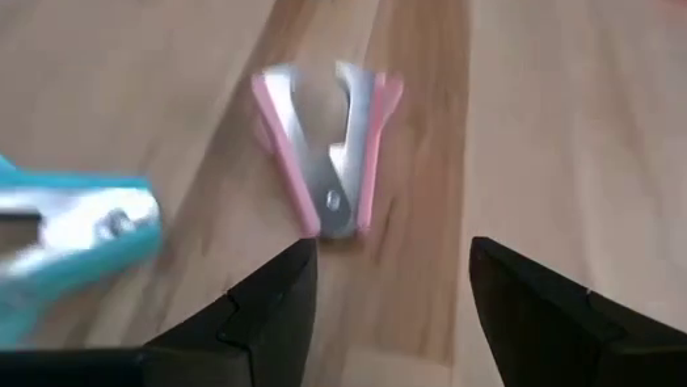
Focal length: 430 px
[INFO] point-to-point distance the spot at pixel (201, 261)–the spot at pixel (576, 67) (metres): 0.17
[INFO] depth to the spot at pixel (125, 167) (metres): 0.14
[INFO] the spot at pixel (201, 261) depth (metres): 0.13
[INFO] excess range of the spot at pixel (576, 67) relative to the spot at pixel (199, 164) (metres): 0.04
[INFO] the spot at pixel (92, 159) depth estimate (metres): 0.14
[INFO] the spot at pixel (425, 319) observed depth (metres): 0.12
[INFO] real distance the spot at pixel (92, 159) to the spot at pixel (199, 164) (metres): 0.03
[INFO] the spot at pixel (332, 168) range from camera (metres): 0.13
